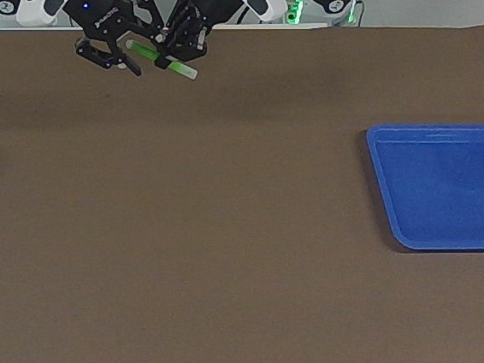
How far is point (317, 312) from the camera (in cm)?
86.7
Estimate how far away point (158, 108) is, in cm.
110.8
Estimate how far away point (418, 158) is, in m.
1.039
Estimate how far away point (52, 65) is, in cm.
117.1
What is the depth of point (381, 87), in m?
1.146
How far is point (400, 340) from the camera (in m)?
0.841
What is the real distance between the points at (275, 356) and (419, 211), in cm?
38.6
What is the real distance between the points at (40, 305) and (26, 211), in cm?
17.8
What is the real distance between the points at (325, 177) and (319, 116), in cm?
14.8
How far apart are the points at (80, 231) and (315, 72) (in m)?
0.620
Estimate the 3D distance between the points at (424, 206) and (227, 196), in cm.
36.2
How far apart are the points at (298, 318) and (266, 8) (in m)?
0.504
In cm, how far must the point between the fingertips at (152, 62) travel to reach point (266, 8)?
20.2
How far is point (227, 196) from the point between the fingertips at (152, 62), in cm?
32.0
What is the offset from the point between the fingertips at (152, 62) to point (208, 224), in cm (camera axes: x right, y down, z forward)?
9.5, 27.6, 14.2
